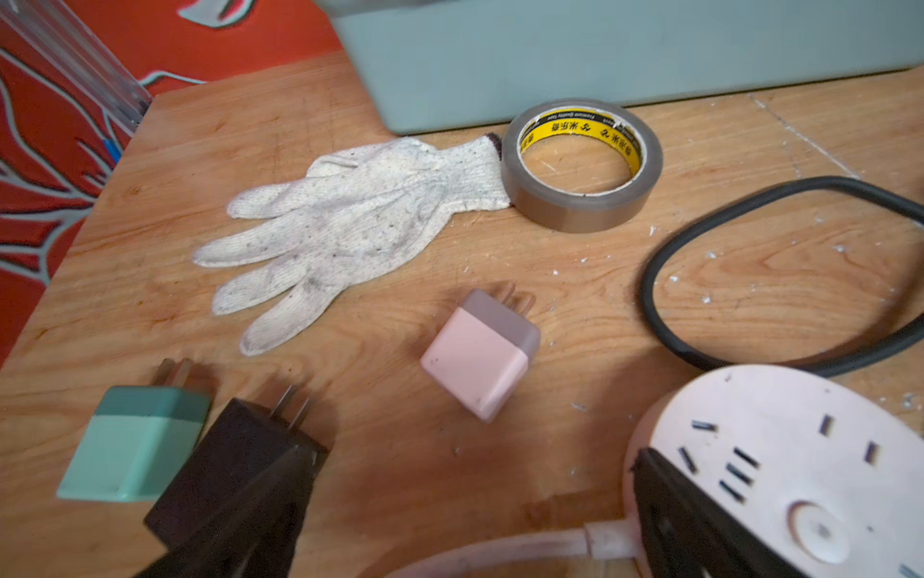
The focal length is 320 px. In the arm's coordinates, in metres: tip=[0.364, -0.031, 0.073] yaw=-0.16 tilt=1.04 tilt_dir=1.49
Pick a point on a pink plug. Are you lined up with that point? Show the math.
Pink plug: pixel (480, 355)
Going straight down, the gripper lands at: (483, 476)
Offset right in the image ~ 0.002 m
Offset up in the image ~ 0.043 m
Image right, in the arm's axes = (cos(yaw), sin(yaw)) = (cos(-0.16), sin(-0.16)) = (0.987, -0.159)
Image up, in the arm's axes = (-sin(yaw), cos(yaw)) = (0.159, 0.987)
Move = offset right * image right + offset up * image up = 0.002 * (0.987, -0.159) + 0.043 * (0.159, 0.987) = (0.009, 0.042) m
Target = tip + move = (0.364, -0.031) + (0.009, 0.042) = (0.373, 0.011) m
Distance to move = sqrt(0.009**2 + 0.042**2) = 0.043 m
Lined up (within 0.02 m)? 0.043 >= 0.02, so no
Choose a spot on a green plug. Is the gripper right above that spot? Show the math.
Green plug: pixel (135, 446)
Going straight down, the gripper lands at: (483, 476)
Offset right in the image ~ -0.158 m
Offset up in the image ~ 0.011 m
Image right, in the arm's axes = (cos(yaw), sin(yaw)) = (cos(-0.16), sin(-0.16)) = (0.987, -0.159)
Image up, in the arm's axes = (-sin(yaw), cos(yaw)) = (0.159, 0.987)
Move = offset right * image right + offset up * image up = -0.158 * (0.987, -0.159) + 0.011 * (0.159, 0.987) = (-0.154, 0.036) m
Target = tip + move = (0.364, -0.031) + (-0.154, 0.036) = (0.210, 0.005) m
Distance to move = sqrt((-0.154)**2 + 0.036**2) = 0.158 m
Lined up (within 0.02 m)? 0.158 >= 0.02, so no
